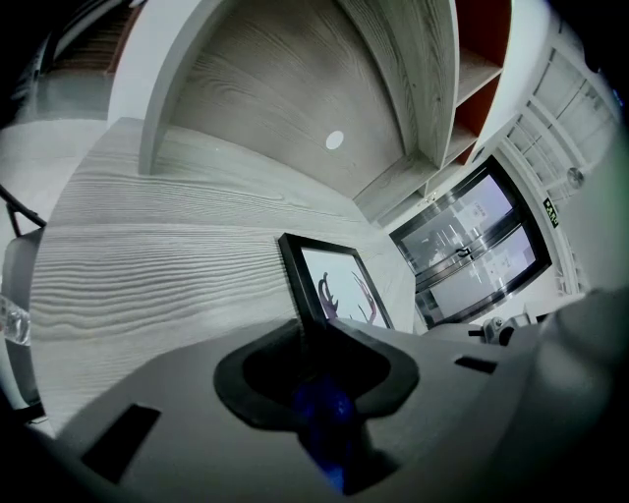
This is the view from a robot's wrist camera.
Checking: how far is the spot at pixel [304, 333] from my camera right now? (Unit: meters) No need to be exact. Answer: 0.11 m
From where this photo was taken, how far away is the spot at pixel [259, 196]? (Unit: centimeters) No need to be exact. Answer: 17 cm
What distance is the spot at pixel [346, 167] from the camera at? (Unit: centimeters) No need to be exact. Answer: 41 cm
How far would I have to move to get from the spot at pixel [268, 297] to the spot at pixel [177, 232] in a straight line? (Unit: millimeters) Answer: 81 mm
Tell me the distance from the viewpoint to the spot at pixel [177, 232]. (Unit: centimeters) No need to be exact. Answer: 8 cm
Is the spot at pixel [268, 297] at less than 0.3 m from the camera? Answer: yes
